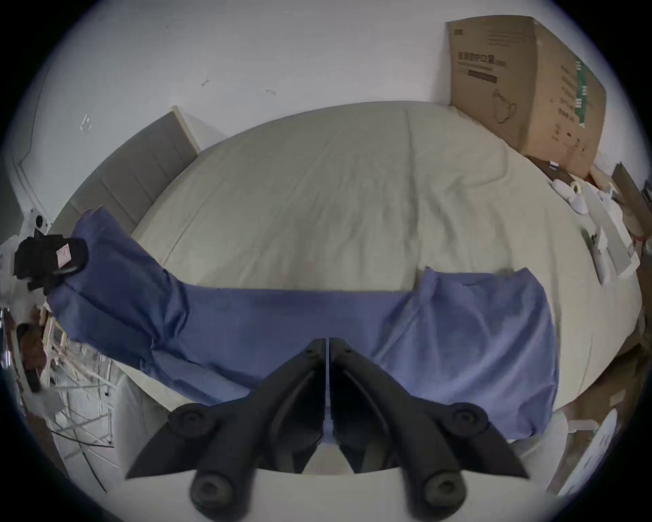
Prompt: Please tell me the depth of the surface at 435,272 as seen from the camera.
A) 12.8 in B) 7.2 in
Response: B

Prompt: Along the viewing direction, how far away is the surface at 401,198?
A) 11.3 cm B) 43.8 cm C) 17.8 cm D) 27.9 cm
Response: D

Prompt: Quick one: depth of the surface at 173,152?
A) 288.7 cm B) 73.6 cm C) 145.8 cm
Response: B

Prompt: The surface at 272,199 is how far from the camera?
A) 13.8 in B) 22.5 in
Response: A

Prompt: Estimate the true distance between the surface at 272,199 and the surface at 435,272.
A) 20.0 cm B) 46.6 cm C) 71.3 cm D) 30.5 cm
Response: D

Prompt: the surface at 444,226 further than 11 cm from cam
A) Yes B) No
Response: A

